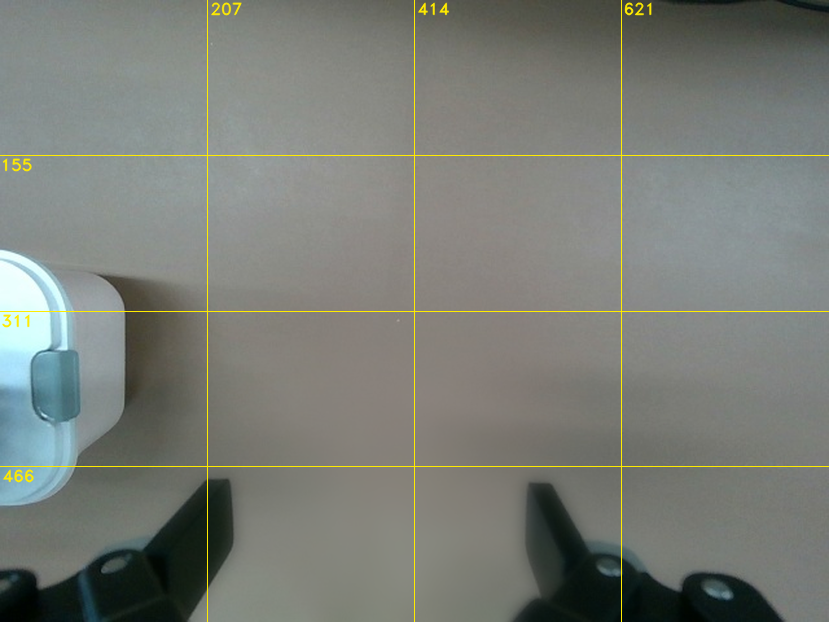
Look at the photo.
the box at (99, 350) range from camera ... 528 mm
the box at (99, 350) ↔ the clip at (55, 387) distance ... 72 mm
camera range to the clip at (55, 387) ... 463 mm
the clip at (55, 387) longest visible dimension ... 68 mm
